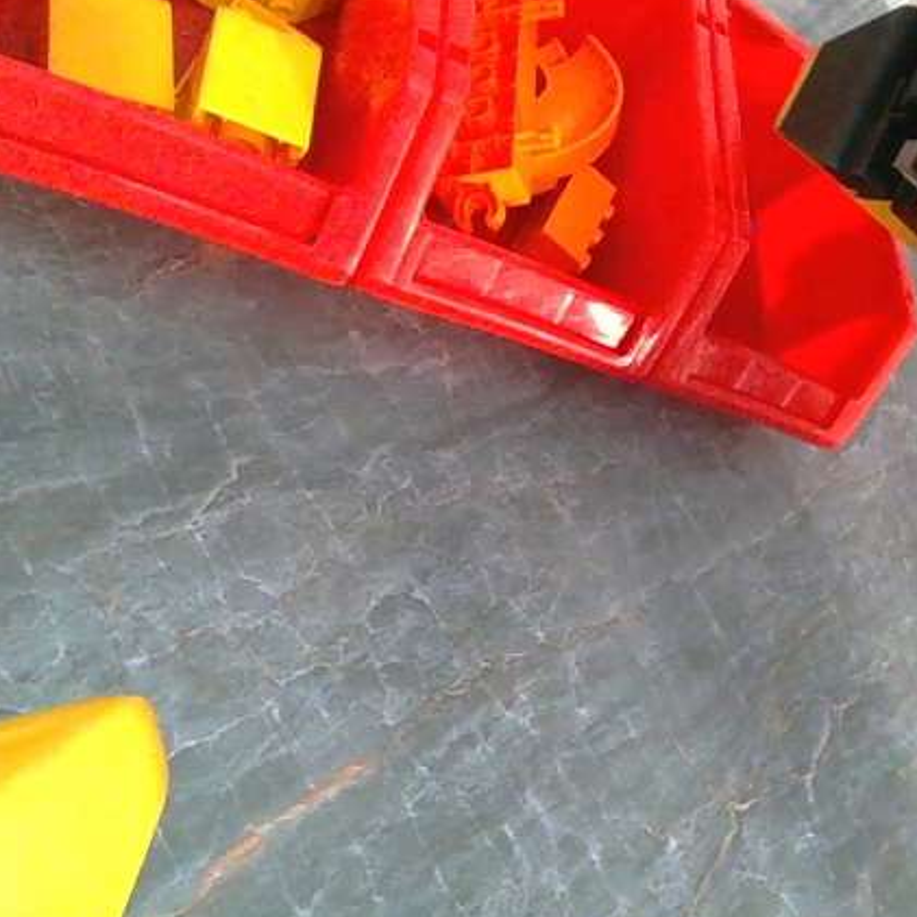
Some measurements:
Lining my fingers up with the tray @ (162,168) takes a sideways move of 11 cm left.
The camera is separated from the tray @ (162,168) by 23 cm.
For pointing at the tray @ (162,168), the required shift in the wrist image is up.
